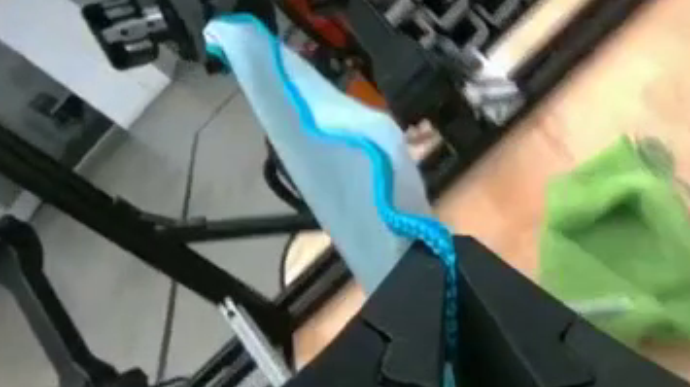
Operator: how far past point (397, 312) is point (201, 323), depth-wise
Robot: 117.6in, approximately.
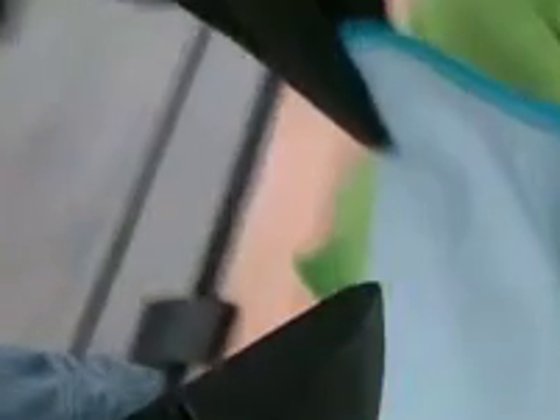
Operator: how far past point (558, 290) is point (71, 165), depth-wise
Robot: 88.8in, approximately.
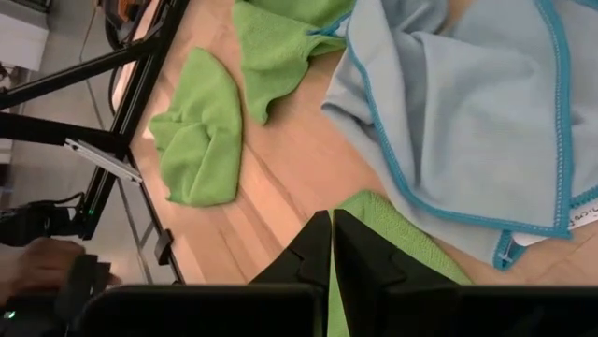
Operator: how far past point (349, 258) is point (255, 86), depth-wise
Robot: 10.8in, approximately.
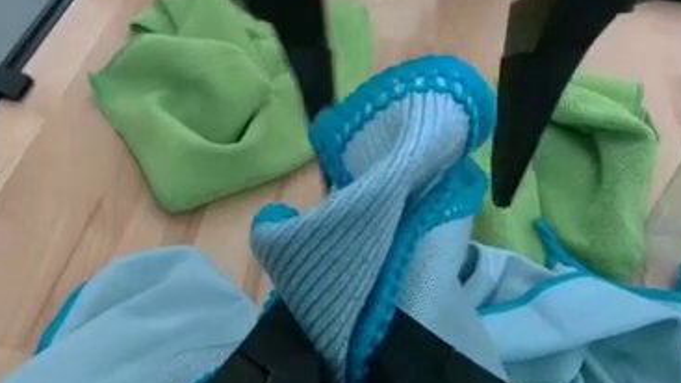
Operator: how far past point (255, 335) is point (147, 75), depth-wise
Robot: 13.6in, approximately.
